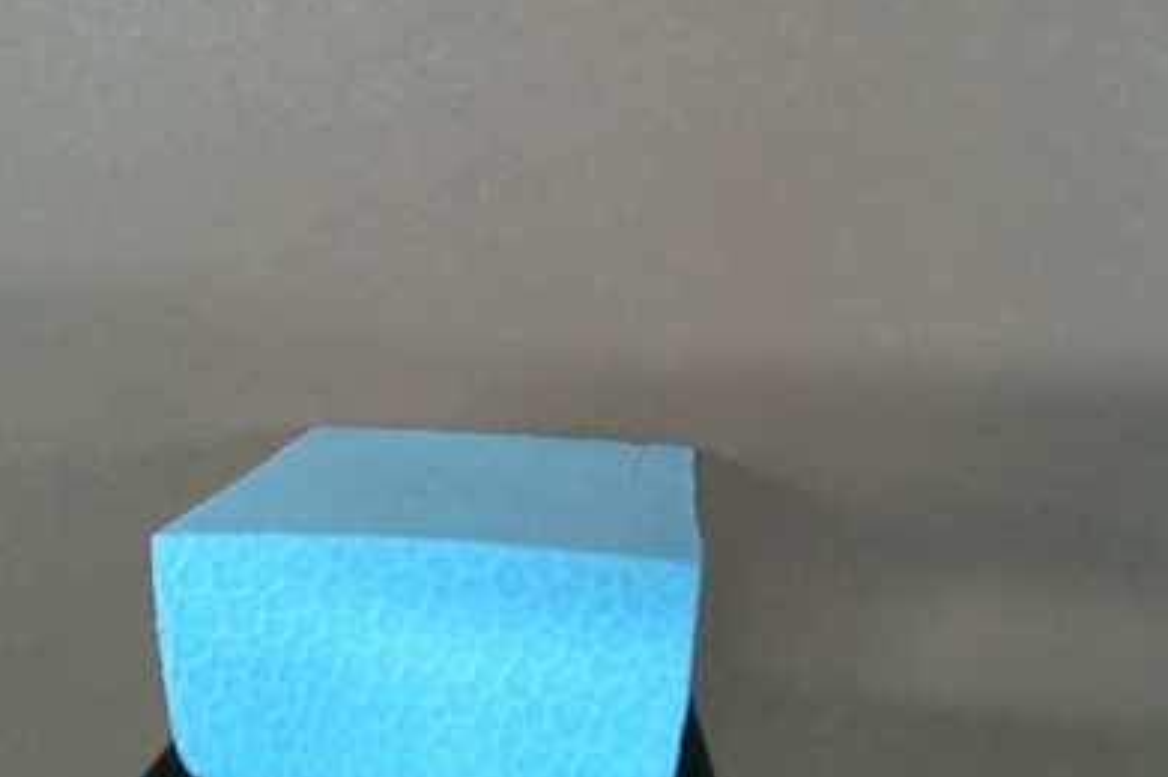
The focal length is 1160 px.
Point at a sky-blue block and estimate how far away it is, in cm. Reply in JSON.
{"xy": [425, 635], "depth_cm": 11.7}
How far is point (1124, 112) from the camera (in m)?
0.170
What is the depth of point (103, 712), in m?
0.198
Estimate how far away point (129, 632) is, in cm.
19.6
